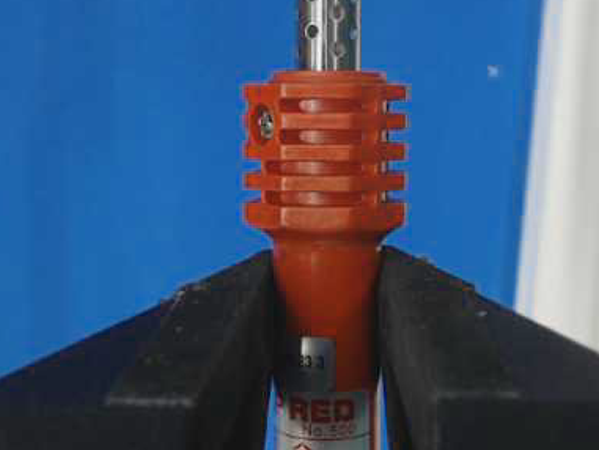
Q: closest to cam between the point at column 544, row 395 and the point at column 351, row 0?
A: The point at column 544, row 395
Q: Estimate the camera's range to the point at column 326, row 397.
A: About 14.9 centimeters
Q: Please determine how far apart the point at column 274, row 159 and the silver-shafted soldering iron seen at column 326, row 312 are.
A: About 2.3 centimeters
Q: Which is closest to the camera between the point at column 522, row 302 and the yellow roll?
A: I can't spot any yellow roll.
